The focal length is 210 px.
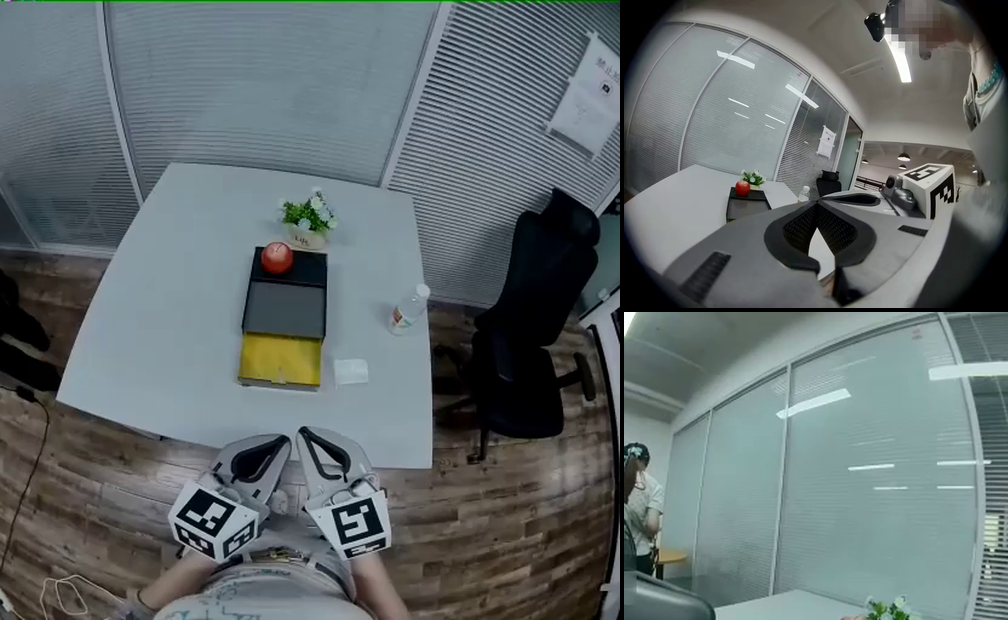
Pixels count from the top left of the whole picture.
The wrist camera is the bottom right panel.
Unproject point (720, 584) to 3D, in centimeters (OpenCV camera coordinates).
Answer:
(-79.2, 100.1, 147.5)

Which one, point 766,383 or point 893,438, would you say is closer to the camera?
point 893,438

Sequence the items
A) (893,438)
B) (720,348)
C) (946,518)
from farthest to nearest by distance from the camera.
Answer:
(720,348), (893,438), (946,518)

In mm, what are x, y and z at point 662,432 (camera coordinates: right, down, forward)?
(-2326, -647, 2785)

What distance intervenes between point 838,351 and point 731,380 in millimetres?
1249

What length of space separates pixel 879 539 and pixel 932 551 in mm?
256

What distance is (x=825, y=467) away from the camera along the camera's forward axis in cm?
131.8

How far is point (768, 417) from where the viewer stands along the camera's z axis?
171.6 centimetres

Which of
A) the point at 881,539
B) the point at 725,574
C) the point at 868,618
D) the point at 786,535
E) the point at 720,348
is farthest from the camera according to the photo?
the point at 720,348

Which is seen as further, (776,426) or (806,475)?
(776,426)

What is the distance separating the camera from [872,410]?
1.266 metres

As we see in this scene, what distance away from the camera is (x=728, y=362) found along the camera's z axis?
234.2 cm

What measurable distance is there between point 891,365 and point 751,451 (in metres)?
1.170

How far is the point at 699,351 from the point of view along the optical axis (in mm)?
2698

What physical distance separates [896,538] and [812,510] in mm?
503

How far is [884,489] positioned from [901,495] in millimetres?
89

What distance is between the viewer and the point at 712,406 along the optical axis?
87.30 inches

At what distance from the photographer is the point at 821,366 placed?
61.45 inches

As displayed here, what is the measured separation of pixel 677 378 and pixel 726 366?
52.82 inches

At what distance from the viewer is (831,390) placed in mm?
1457

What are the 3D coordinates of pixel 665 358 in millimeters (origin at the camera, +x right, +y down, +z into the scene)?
(-2066, -1724, 2567)

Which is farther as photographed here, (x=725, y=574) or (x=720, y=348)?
(x=720, y=348)

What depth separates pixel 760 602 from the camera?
2.653ft
